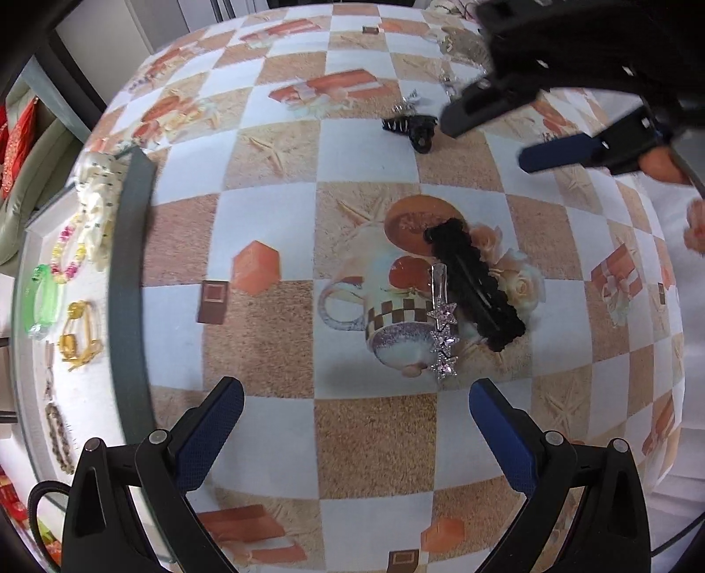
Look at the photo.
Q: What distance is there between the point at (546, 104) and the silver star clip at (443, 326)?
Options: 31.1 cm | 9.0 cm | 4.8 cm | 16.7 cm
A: 31.1 cm
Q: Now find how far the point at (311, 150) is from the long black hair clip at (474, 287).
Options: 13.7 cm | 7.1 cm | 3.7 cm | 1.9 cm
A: 13.7 cm
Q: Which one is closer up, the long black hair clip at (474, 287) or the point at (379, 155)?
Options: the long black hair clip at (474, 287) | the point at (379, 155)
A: the long black hair clip at (474, 287)
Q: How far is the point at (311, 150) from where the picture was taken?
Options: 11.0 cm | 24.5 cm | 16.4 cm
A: 16.4 cm
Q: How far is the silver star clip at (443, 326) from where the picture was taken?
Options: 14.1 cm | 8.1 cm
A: 14.1 cm
